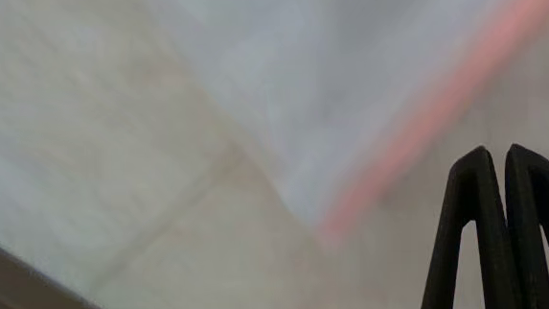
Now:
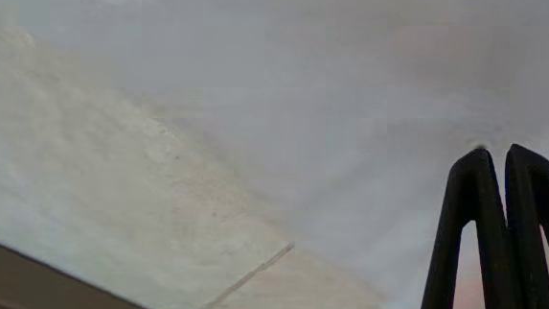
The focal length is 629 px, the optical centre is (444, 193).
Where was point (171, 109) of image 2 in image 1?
[101, 32]
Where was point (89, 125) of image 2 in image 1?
[21, 46]
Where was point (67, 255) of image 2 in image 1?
out of view
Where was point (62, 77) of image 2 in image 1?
out of view
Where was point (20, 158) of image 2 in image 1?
out of view
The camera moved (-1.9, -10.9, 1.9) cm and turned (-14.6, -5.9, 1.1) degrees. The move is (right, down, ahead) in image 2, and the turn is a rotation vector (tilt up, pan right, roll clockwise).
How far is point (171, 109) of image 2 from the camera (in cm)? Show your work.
Same point in image 1: (101, 32)
Lens distortion: small
With the camera's turn undone = (101, 32) rotated by (14.6, 5.9, -1.1) degrees = (147, -134)
Shift in y = -134 - 109 = -243 px
Pixels from centre = -134 - 193 = -327 px
Depth = (focal length · move down - pixels from centre · move ahead) / shift = (629 · (-10.9) - (-327) · 1.9) / (-243) = (-6856.1 - (-621.3)) / (-243) = -6234.8 / (-243) = 25.7 cm
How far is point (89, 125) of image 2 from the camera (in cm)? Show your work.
Same point in image 1: (21, 46)
Lens distortion: small
With the camera's turn undone = (21, 46) rotated by (14.6, 5.9, -1.1) degrees = (71, -114)
Shift in y = -114 - 125 = -239 px
Pixels from centre = -114 - 193 = -307 px
Depth = (focal length · move down - pixels from centre · move ahead) / shift = (629 · (-10.9) - (-307) · 1.9) / (-239) = (-6856.1 - (-583.3)) / (-239) = -6272.8 / (-239) = 26.2 cm
